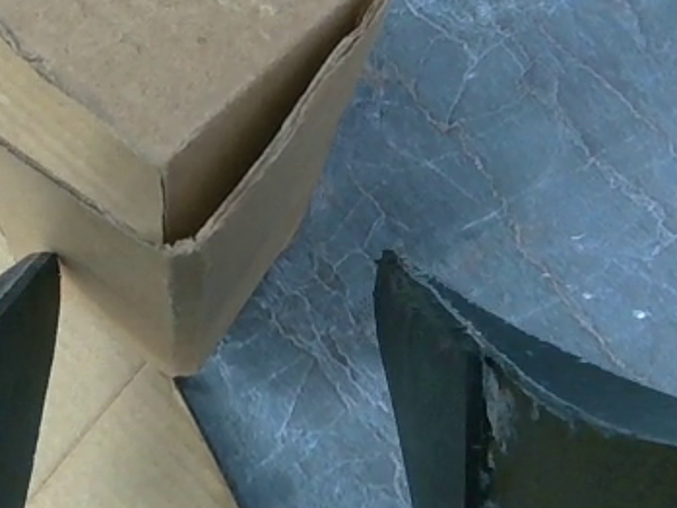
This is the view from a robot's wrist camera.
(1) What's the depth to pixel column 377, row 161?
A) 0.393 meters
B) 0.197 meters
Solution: B
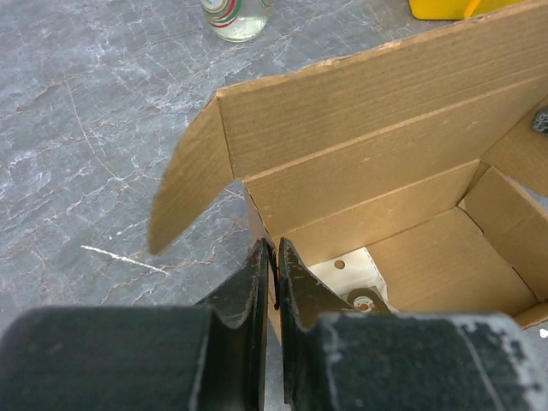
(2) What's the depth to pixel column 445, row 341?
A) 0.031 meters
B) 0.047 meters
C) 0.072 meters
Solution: A
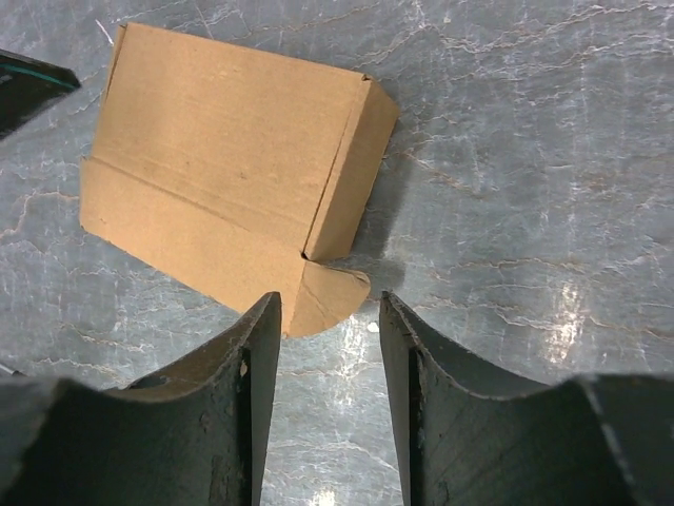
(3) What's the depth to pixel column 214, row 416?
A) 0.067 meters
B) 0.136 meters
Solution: A
